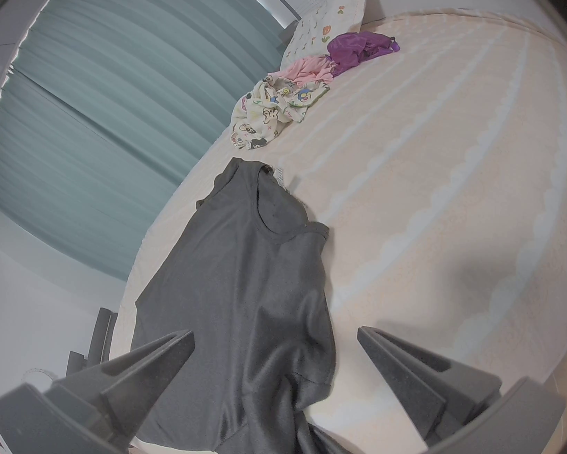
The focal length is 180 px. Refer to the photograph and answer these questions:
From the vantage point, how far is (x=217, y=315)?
0.20 metres

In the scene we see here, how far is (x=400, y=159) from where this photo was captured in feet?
0.51

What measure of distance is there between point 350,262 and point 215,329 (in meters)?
0.17

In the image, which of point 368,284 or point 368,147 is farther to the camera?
point 368,147

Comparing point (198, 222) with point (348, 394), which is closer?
point (348, 394)

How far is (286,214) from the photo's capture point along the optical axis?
207 millimetres

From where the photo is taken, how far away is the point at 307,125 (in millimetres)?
320

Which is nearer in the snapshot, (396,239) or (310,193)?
(396,239)

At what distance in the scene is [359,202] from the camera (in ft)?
0.54

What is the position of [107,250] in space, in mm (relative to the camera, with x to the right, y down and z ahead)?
(-2080, 234, 1551)

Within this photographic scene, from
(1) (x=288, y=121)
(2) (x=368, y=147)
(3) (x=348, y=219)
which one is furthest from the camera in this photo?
(1) (x=288, y=121)

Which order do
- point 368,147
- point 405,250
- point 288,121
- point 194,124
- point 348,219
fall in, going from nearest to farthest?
point 405,250
point 348,219
point 368,147
point 288,121
point 194,124

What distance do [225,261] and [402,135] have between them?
274mm

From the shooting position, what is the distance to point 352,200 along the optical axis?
0.17 m

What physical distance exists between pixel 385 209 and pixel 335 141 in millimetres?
140

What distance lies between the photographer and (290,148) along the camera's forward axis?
12.17 inches

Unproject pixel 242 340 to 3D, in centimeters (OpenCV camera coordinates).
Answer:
(-3.9, 11.1, 15.3)

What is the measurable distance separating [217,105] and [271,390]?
1.70 m

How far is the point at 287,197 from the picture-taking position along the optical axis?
8.67 inches

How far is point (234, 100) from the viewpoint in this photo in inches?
50.82

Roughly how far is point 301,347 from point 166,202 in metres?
1.89

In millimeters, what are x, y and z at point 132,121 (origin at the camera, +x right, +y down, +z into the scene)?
(-1196, -894, 1060)

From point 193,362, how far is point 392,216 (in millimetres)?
278
